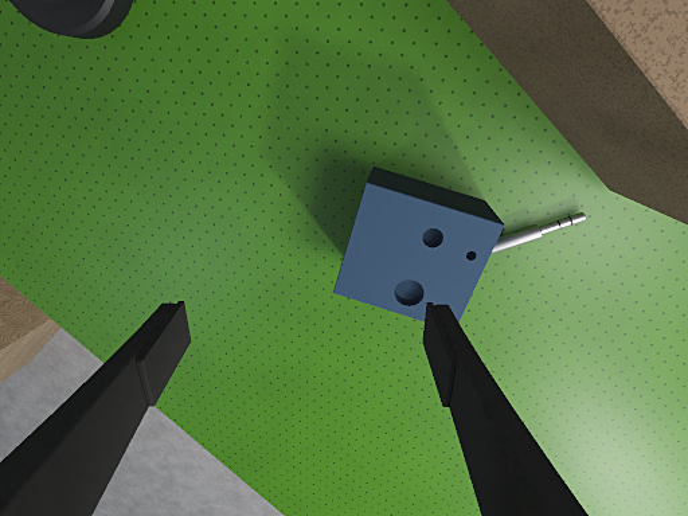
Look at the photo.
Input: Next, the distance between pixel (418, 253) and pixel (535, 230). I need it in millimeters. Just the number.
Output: 95
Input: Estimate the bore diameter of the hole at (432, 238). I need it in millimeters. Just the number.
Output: 12
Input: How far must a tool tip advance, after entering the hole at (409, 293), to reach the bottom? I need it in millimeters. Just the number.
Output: 9
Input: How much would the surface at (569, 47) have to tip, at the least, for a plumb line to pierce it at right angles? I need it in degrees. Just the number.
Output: 90
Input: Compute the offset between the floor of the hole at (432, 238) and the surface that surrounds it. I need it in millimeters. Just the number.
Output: 9
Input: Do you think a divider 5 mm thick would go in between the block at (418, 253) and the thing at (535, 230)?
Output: yes
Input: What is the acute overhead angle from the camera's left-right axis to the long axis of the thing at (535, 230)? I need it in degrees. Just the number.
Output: 24
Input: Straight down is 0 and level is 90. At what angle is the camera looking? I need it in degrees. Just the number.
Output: 23
